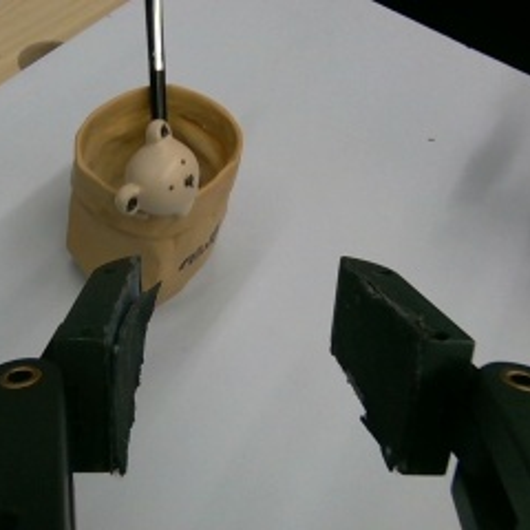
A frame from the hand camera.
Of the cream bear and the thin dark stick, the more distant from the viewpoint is the thin dark stick.
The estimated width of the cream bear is 2.5cm.
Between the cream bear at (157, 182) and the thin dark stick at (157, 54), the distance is 8.1cm.
